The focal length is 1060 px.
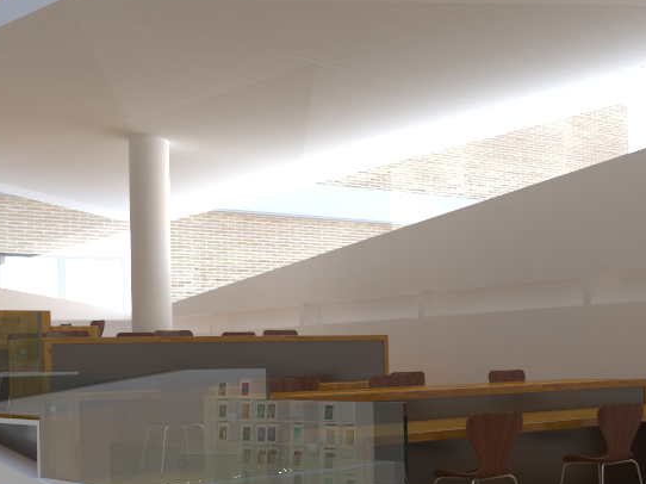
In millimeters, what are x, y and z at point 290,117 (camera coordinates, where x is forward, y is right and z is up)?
(10419, -309, 1198)

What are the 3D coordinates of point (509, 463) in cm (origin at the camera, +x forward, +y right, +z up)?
(655, 118, -140)

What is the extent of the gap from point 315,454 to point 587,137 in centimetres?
473

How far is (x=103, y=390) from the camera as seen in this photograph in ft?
23.3

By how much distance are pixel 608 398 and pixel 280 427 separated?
2769mm

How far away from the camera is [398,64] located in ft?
28.4

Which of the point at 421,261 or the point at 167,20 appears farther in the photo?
the point at 421,261

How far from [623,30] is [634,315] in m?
2.23

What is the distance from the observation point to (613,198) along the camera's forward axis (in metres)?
8.52

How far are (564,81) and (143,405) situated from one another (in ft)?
14.7

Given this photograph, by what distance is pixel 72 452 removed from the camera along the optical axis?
7429 mm

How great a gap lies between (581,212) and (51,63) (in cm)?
469

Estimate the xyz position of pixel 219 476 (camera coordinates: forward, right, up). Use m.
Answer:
(5.98, -0.59, -1.33)

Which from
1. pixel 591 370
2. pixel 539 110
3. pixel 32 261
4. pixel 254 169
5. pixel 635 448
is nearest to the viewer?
pixel 635 448

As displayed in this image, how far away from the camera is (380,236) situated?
36.5ft

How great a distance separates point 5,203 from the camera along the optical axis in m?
15.3

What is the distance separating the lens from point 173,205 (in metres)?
15.4

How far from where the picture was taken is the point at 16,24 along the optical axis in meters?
8.42

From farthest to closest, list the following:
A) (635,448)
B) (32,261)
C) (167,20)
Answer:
(32,261), (167,20), (635,448)

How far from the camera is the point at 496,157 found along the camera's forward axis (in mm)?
9884

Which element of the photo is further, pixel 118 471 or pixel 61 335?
pixel 61 335

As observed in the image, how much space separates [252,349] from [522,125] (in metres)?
3.19

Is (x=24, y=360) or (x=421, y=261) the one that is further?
(x=421, y=261)
